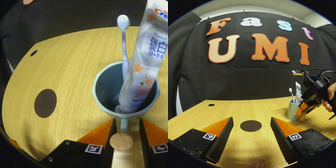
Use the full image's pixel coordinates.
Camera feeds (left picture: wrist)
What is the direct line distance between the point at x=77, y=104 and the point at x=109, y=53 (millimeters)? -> About 197 mm.
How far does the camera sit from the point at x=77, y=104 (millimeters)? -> About 229 mm.
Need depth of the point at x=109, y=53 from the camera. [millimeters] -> About 286 mm.
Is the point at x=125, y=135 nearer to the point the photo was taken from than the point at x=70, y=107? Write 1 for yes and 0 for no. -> 1
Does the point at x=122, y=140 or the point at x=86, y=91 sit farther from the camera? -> The point at x=86, y=91.
